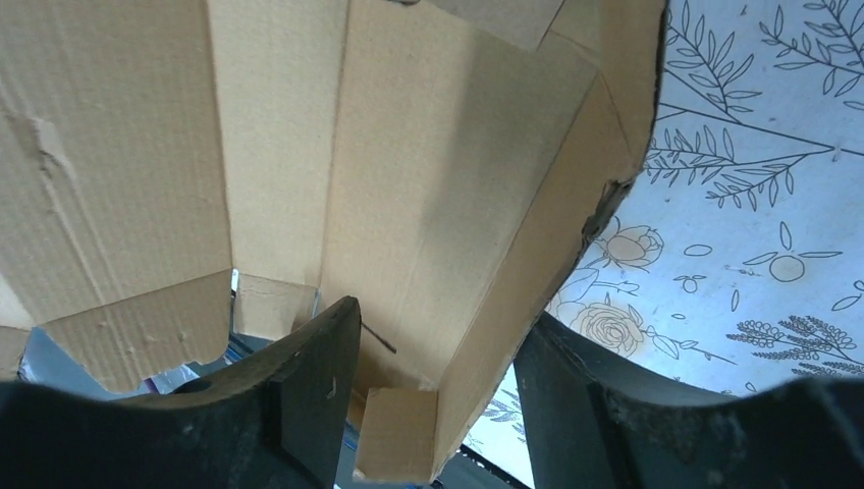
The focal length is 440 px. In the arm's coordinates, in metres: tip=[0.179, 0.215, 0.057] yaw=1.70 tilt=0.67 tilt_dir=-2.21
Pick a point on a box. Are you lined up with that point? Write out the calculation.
Box: at (337, 147)
Going straight down, the gripper lands at: (469, 271)
Gap right in the picture ~ -0.066 m
Gap up in the picture ~ 0.041 m
Picture right, in the arm's axes = (cos(yaw), sin(yaw)) = (cos(1.70), sin(1.70)) = (-0.129, 0.992)
Picture up, in the arm's axes = (-sin(yaw), cos(yaw)) = (-0.992, -0.129)
Move = gap right * picture right + gap up * picture up = -0.066 * (-0.129, 0.992) + 0.041 * (-0.992, -0.129) = (-0.032, -0.071) m
Target = tip + move = (0.179, 0.215) + (-0.032, -0.071) = (0.147, 0.144) m
Distance to move = sqrt((-0.032)**2 + (-0.071)**2) = 0.078 m
Lined up (within 0.02 m)? 0.078 >= 0.02, so no
